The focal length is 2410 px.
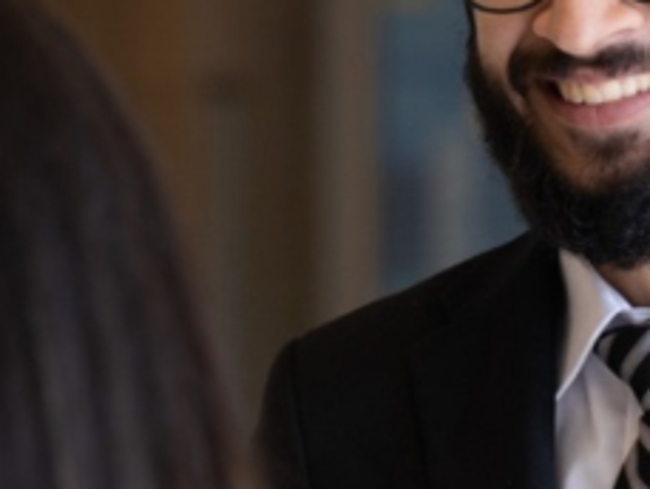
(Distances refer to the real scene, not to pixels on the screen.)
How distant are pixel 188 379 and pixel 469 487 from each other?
109cm

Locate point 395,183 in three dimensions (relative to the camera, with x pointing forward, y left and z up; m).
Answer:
(3.70, -0.11, 0.09)

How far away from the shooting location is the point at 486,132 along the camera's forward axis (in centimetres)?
230

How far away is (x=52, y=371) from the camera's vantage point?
1105 mm

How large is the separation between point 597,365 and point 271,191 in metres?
1.50

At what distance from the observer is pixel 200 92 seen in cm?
369

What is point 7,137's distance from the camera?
1.12 m

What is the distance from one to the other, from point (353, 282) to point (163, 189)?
254 centimetres

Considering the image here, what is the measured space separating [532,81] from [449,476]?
1.23 feet

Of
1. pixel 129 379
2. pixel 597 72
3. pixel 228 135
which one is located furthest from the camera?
pixel 228 135

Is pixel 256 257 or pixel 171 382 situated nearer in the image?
pixel 171 382

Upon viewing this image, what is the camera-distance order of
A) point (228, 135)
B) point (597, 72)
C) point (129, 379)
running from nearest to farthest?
point (129, 379)
point (597, 72)
point (228, 135)

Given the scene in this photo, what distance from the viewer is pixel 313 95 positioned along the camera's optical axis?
3697 mm

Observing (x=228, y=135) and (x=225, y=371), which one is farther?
(x=228, y=135)

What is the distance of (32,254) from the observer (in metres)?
1.11

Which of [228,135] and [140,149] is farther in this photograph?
[228,135]

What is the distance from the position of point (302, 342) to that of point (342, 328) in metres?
0.04

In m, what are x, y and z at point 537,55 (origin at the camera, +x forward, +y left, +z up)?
(2.18, -0.19, 0.17)

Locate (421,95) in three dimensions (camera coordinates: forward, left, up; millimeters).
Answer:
(3670, -147, 227)

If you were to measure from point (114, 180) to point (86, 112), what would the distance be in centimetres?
3

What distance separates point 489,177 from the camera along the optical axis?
368cm

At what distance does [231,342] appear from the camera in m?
3.71

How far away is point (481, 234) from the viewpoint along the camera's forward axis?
145 inches
